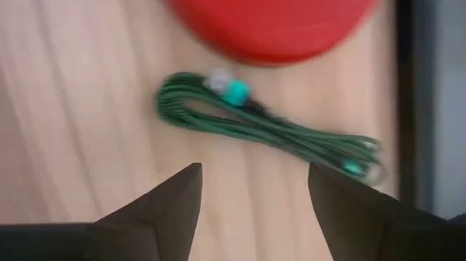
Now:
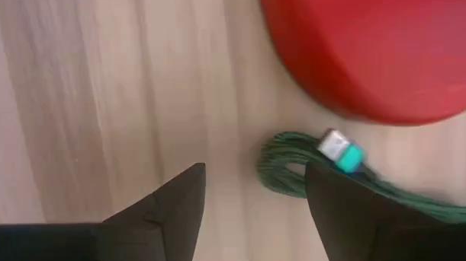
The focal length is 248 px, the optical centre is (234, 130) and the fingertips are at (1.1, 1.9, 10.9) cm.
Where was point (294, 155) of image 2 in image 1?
[182, 91]
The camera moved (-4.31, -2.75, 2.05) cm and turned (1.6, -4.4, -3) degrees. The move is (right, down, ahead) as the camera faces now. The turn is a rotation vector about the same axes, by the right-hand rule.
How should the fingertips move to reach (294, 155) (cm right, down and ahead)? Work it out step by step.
In image 1: (182, 91)
Lens distortion: small
With the camera's turn undone = (182, 91) rotated by (-1.6, 4.4, 3) degrees = (204, 96)
Shift in x = 204 - 294 = -90 px
Pixels from centre = 204 - 234 = -30 px
Depth = (focal length · move right - pixels from centre · move ahead) / shift = (248 · (-4.31) - (-30) · 2.05) / (-90) = (-1068.88 - (-61.5)) / (-90) = -1007.38 / (-90) = 11.2 cm
Right of the camera = (x - centre x) · depth / focal length = (294 - 234) · 11.2 / 248 = 2.7 cm
Down from the camera = (y - centre y) · depth / focal length = (155 - 130) · 11.2 / 248 = 1.1 cm
Offset = (right, down, depth) - fingertips = (2.7, 1.1, 11.2) - (1.1, 1.9, 10.9) = (1.6, -0.8, 0.3) cm
Would closing now pinch that exact spot? maybe
